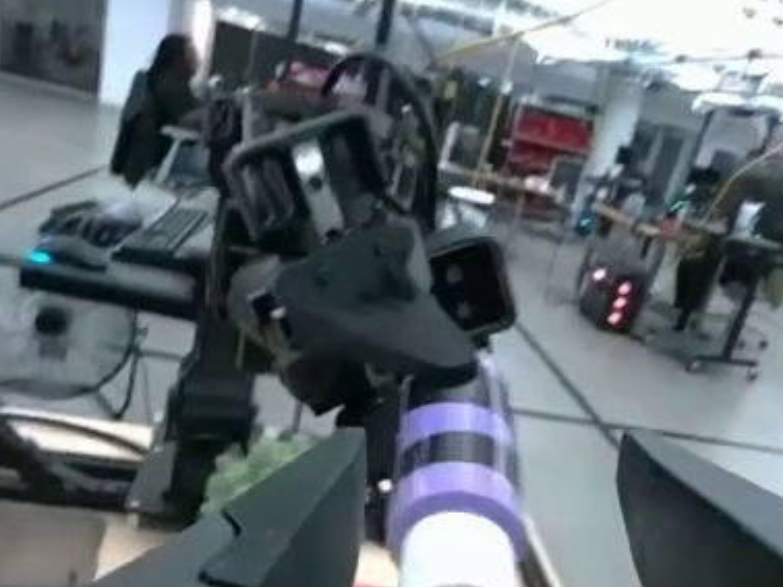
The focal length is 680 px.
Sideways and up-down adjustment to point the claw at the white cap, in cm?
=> 0.5 to the left / 3.8 down
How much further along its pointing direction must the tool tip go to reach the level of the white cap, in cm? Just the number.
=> 2.4
